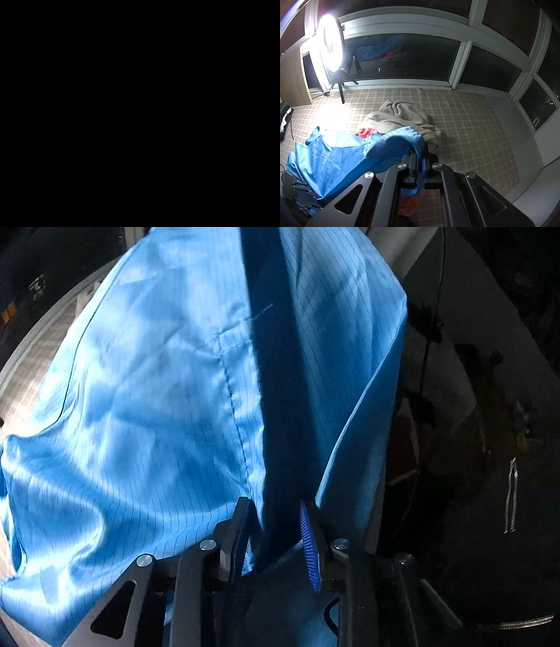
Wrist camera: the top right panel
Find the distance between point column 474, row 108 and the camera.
57.3 centimeters

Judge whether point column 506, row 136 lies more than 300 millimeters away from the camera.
Yes

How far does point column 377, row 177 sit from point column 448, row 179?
5.1 centimeters

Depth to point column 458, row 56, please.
50.5 centimeters

